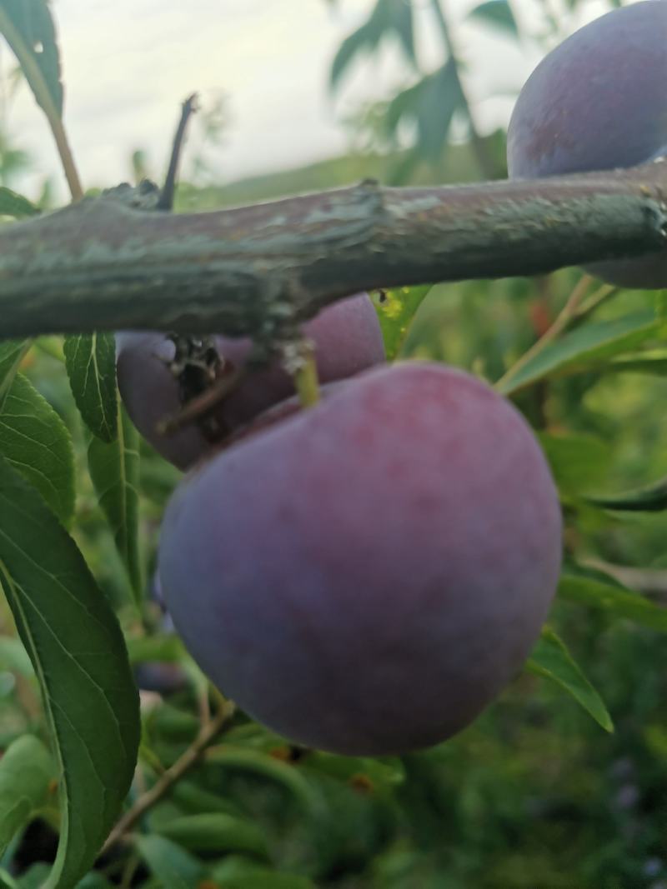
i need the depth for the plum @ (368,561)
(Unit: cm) 15.0 cm.
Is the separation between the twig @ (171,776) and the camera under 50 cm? Yes
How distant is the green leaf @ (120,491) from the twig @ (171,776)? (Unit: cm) Around 8.3 cm, point to point.
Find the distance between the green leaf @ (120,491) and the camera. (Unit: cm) I'd say 21.3 cm.
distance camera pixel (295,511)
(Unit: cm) Depth: 15.0 cm.
